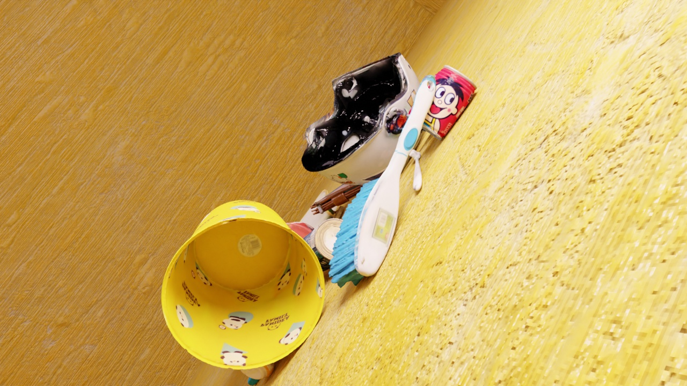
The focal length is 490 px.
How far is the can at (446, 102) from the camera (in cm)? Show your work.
Edges: (462, 73), (424, 129)
Actual size across the line of sight: about 10.2 cm
Size in pixels = sqrt((462 - 424)^2 + (129 - 73)^2) = 68 px
Distance from the camera = focal length * actual size / size in pixels = 490 * 10.2 / 68 = 73.5 cm
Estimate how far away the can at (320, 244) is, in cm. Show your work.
Edges: (337, 218), (323, 271)
Actual size across the line of sight: about 9.6 cm
Size in pixels = sqrt((337 - 323)^2 + (271 - 218)^2) = 55 px
Distance from the camera = focal length * actual size / size in pixels = 490 * 9.6 / 55 = 85.5 cm
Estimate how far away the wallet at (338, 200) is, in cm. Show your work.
Edges: (313, 214), (359, 184)
Actual size across the line of sight: about 11.7 cm
Size in pixels = sqrt((359 - 313)^2 + (214 - 184)^2) = 55 px
Distance from the camera = focal length * actual size / size in pixels = 490 * 11.7 / 55 = 104.2 cm
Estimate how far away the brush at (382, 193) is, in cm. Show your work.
Edges: (434, 79), (331, 282)
Actual size across the line of sight: about 31.5 cm
Size in pixels = sqrt((434 - 331)^2 + (282 - 79)^2) = 228 px
Distance from the camera = focal length * actual size / size in pixels = 490 * 31.5 / 228 = 67.7 cm
